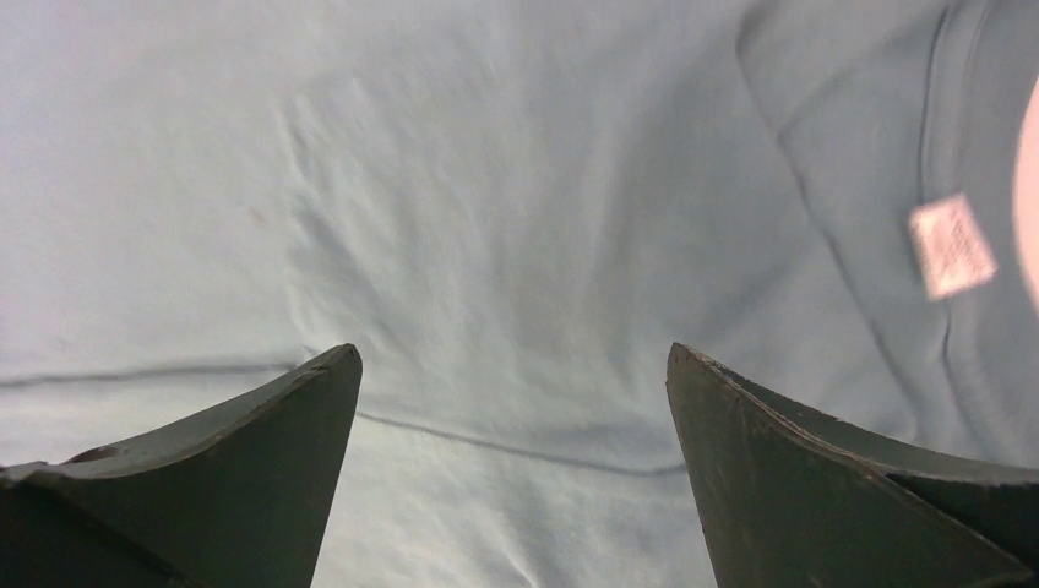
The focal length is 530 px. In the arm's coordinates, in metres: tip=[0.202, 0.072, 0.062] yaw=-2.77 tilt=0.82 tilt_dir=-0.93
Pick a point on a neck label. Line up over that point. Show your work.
Neck label: at (951, 245)
Going straight down, the gripper lands at: (556, 325)
Error right in the image: about 0.128 m
Error up in the image: about 0.031 m
Image right, in the arm's axes = (cos(yaw), sin(yaw)) = (cos(-2.77), sin(-2.77)) = (-0.932, -0.363)
Image up, in the arm's axes = (-sin(yaw), cos(yaw)) = (0.363, -0.932)
Move = error right * image right + error up * image up = 0.128 * (-0.932, -0.363) + 0.031 * (0.363, -0.932) = (-0.108, -0.075) m
New position = tip + move = (0.202, 0.072) + (-0.108, -0.075) = (0.094, -0.003) m
Length of the move = sqrt((-0.108)^2 + (-0.075)^2) = 0.131 m
Lined up before the move (within 0.02 m)? 0.131 >= 0.02, so no
